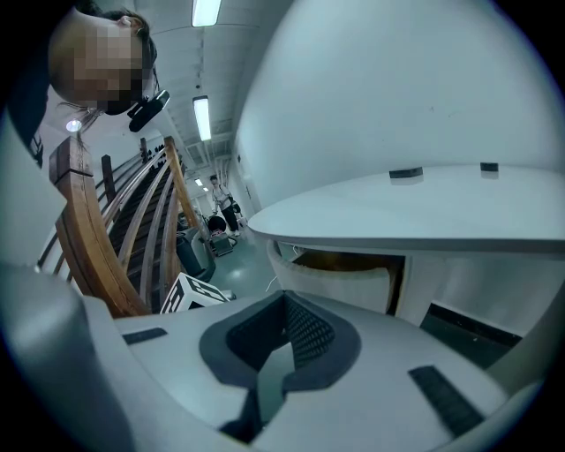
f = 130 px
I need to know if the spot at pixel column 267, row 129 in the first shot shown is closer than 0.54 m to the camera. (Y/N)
N

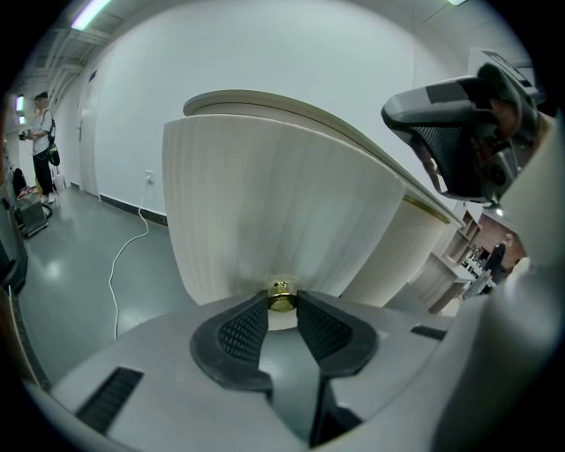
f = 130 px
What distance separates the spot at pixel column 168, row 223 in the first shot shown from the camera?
1.25 m

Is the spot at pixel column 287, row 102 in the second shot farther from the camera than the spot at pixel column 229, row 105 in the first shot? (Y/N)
N

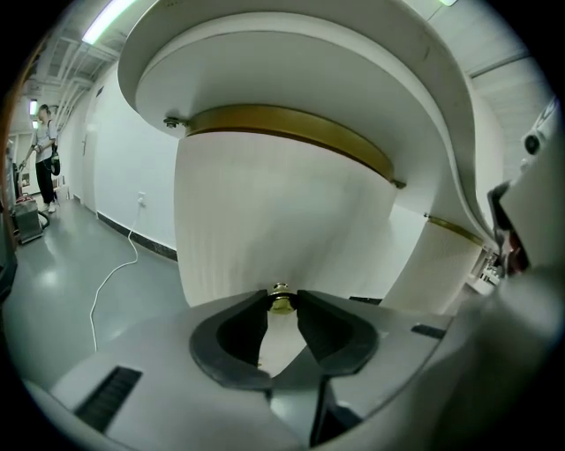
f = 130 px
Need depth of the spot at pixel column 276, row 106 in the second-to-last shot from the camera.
0.14 m

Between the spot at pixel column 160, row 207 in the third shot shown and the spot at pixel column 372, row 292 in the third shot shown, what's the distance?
1.49 m

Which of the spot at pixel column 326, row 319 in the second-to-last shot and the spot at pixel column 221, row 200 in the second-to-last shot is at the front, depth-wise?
the spot at pixel column 326, row 319 in the second-to-last shot

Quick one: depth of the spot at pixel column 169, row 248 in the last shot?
0.84 m

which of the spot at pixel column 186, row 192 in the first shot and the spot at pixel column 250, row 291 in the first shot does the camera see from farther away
the spot at pixel column 186, row 192 in the first shot

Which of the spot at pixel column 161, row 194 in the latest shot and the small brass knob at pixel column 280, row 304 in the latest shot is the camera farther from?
the spot at pixel column 161, row 194 in the latest shot

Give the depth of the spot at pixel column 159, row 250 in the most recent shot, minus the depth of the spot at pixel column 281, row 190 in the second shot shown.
0.75 m

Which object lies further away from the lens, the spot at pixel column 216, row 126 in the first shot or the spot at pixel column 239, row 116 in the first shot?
the spot at pixel column 216, row 126 in the first shot

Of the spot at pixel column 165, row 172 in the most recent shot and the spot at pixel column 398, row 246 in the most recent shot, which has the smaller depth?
the spot at pixel column 398, row 246 in the most recent shot

